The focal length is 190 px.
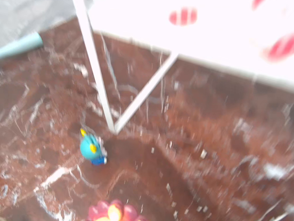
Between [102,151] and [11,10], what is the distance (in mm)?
476

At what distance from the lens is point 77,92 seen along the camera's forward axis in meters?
0.345

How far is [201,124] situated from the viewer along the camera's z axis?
11.55 inches

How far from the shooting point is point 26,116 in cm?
31.3

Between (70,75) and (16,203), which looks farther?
(70,75)

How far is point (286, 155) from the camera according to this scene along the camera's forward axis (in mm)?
262

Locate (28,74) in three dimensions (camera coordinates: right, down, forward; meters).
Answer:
(-0.248, -0.069, 0.384)

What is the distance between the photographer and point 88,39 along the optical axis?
17.6 cm

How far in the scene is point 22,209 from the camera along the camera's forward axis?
218mm

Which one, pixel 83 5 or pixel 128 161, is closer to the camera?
pixel 83 5

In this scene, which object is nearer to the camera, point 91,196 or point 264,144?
point 91,196

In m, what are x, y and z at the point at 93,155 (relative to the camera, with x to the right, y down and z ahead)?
(-0.065, 0.052, 0.227)

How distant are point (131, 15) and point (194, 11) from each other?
52 mm

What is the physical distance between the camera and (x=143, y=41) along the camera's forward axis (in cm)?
15.0

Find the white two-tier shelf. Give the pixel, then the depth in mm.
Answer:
[130, 11], 160 mm

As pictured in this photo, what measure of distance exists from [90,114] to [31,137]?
97 millimetres

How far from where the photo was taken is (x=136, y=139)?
280 mm

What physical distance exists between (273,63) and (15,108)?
1.215 ft
